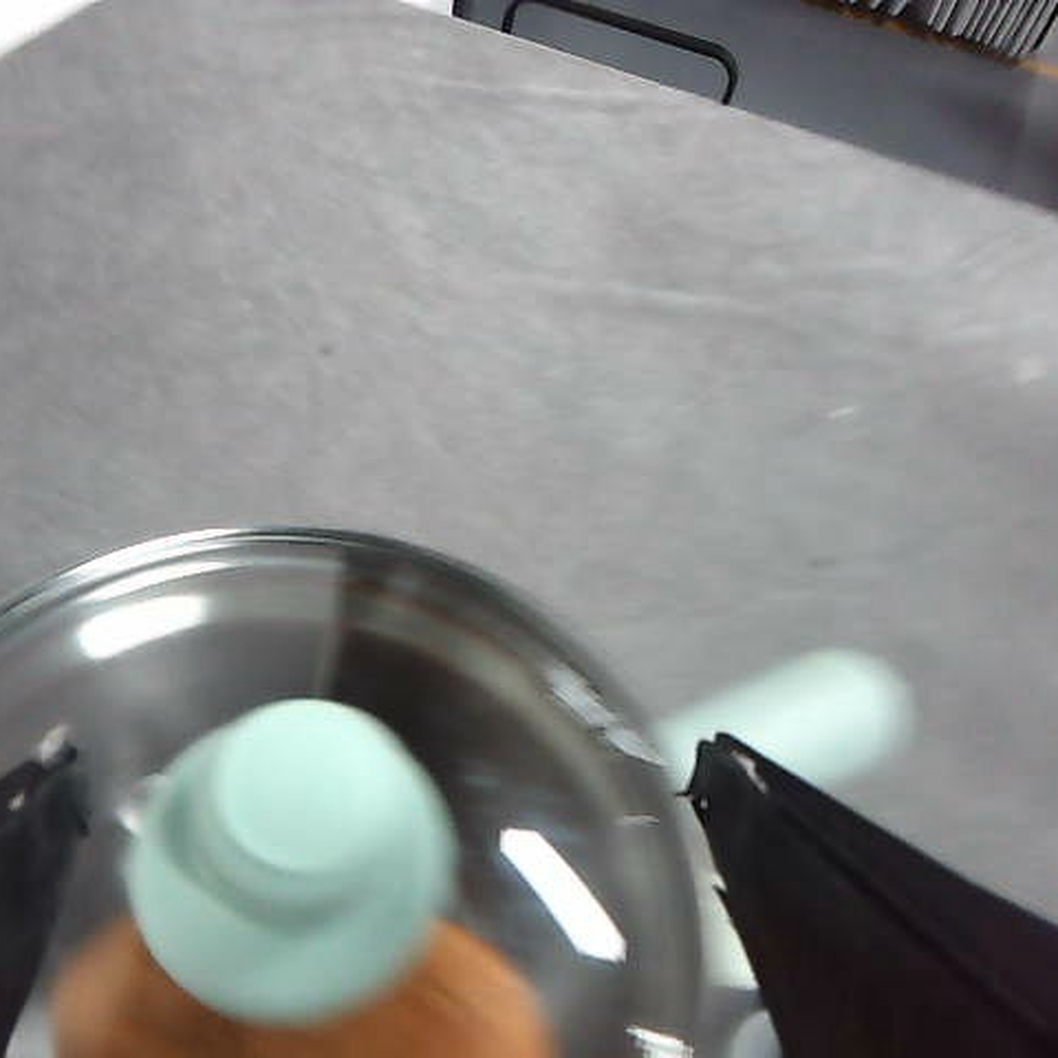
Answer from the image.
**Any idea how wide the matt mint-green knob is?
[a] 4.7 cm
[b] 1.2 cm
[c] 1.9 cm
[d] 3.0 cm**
a

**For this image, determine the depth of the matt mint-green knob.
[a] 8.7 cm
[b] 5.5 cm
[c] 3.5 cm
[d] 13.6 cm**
d

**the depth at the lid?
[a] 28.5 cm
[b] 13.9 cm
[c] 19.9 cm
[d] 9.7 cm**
b

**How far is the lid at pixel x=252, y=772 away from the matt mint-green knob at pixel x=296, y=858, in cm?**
1.3 cm

